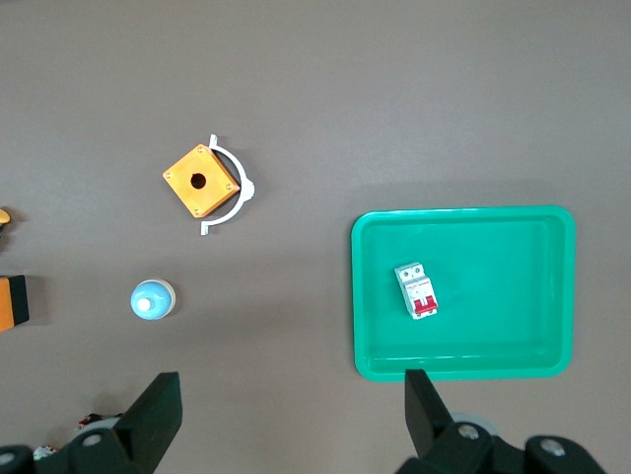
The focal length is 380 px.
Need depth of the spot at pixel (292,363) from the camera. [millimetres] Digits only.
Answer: 614
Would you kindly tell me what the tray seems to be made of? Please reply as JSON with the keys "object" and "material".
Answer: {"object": "tray", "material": "plastic"}
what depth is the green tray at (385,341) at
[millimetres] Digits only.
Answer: 607
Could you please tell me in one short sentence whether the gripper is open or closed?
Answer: The gripper is open.
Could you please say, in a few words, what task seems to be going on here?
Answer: Possibly sorting objects into a container
